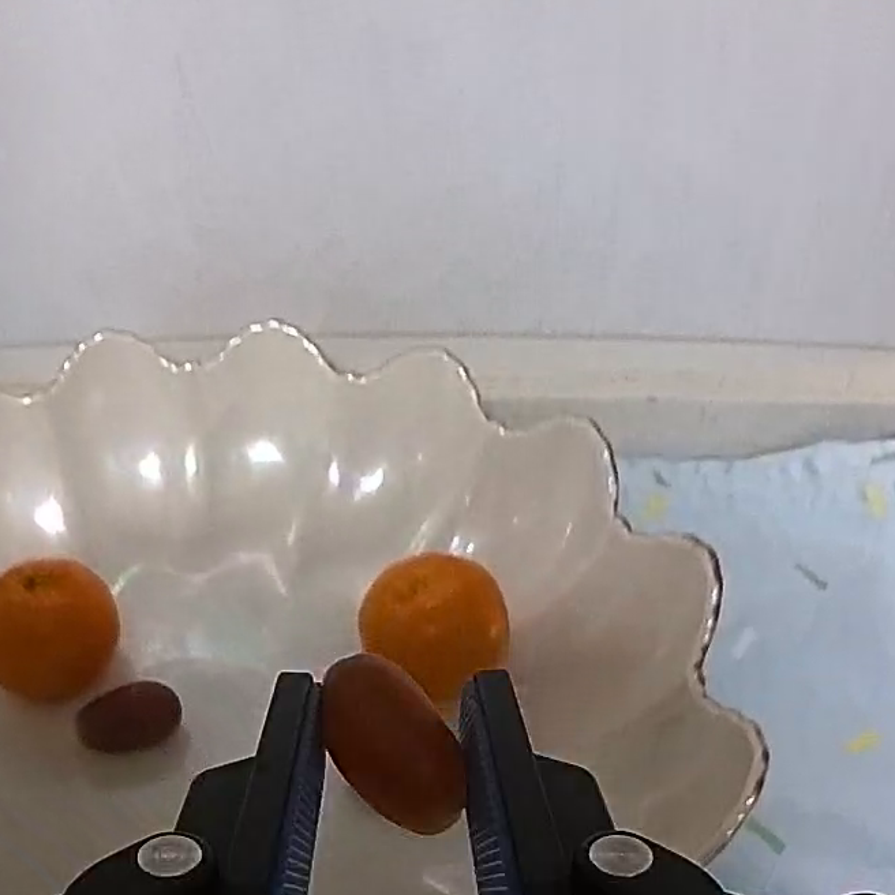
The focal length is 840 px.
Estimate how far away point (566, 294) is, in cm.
31.6
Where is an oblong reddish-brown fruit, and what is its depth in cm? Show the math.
Position in the image: (394, 741)
Edge pixels: (346, 780), (437, 710)
Size in the image = √((437 − 346)² + (780 − 710)²) = 115 px
Real size ≈ 1.6 cm
Distance from the camera = focal length × real size ÷ size in the image = 840 × 1.6 ÷ 115 = 11.7 cm
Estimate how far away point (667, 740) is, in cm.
18.5
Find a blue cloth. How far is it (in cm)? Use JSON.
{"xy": [858, 622], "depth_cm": 27.0}
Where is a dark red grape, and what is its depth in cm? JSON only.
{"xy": [131, 718], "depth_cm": 22.6}
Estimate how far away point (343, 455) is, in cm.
29.4
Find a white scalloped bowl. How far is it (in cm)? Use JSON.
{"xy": [217, 459], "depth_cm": 29.9}
